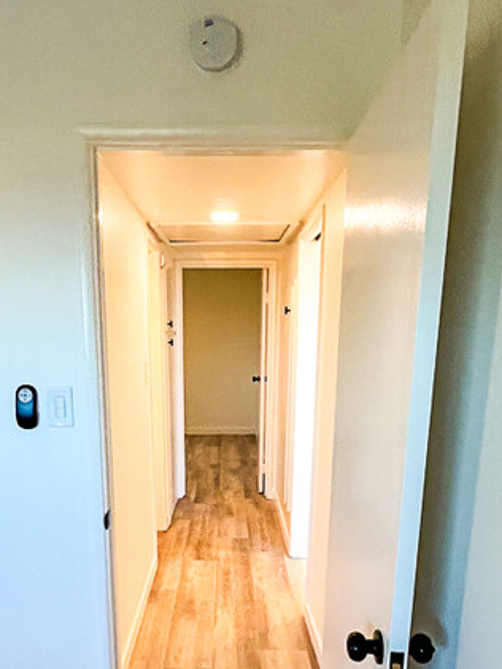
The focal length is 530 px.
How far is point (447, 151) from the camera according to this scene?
0.90 metres

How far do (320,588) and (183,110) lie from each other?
2.02 m

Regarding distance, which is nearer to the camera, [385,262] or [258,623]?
[385,262]

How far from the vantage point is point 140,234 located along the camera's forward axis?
305cm

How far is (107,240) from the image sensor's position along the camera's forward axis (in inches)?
81.0

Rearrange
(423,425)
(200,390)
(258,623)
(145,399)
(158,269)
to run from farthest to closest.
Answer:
(200,390)
(158,269)
(145,399)
(258,623)
(423,425)

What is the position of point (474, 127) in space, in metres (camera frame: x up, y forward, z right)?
(0.36, 1.12, 0.41)

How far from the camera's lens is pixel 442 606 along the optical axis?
1.04m

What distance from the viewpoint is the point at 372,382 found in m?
1.17

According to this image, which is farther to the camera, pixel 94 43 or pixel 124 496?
pixel 124 496

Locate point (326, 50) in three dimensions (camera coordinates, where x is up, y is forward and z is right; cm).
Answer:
(74, 167, 19)

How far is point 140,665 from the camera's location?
84.3 inches

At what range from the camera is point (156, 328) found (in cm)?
379

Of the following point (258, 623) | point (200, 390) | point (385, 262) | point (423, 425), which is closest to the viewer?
point (423, 425)

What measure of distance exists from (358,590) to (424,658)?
287 millimetres

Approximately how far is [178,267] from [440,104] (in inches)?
157

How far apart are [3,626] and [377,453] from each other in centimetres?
140

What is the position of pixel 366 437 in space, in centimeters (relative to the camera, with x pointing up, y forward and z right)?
(-25, 119, 26)

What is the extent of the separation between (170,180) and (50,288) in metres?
0.91

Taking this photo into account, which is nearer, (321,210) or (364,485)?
(364,485)

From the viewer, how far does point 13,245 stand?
5.23 feet

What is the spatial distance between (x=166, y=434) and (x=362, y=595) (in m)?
3.21

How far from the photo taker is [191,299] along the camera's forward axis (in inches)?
292
